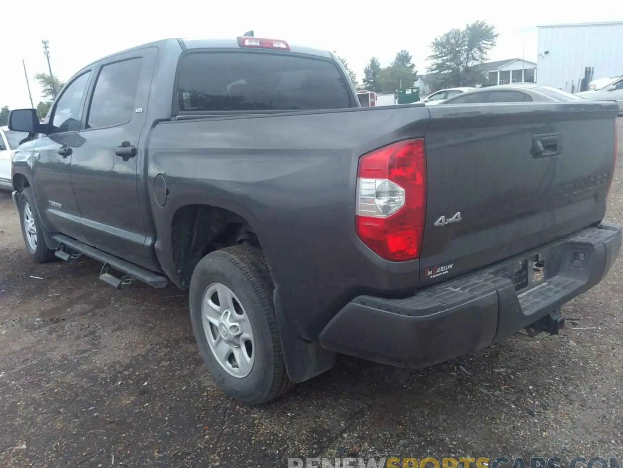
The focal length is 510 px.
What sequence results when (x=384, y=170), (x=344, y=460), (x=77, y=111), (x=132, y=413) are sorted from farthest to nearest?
(x=77, y=111) → (x=132, y=413) → (x=344, y=460) → (x=384, y=170)

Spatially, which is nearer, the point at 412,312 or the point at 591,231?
the point at 412,312

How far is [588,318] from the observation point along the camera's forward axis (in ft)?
11.9

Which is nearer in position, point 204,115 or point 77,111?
point 204,115

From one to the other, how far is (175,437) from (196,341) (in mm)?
945

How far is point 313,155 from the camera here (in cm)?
218

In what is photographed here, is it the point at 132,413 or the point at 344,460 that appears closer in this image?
the point at 344,460

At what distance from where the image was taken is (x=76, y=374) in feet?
10.9

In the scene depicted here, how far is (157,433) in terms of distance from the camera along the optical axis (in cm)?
266

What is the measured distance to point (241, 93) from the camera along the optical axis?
359cm

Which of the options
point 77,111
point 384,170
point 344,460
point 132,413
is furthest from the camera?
point 77,111

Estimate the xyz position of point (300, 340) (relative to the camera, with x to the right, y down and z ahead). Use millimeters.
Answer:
(-53, 517, 2493)

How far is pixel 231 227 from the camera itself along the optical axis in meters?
3.14

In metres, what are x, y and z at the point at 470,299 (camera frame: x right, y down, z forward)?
(0.65, 0.27, 2.11)

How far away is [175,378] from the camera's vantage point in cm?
319

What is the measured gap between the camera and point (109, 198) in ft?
12.0

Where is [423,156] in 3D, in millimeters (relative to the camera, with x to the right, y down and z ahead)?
(435, -300, 2004)

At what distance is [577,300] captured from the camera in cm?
395

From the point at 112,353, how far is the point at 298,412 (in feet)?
5.15

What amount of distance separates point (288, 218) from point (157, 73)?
67.6 inches

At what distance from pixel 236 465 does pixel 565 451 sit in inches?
59.6

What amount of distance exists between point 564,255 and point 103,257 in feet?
11.0

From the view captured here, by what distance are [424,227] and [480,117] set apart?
534 millimetres
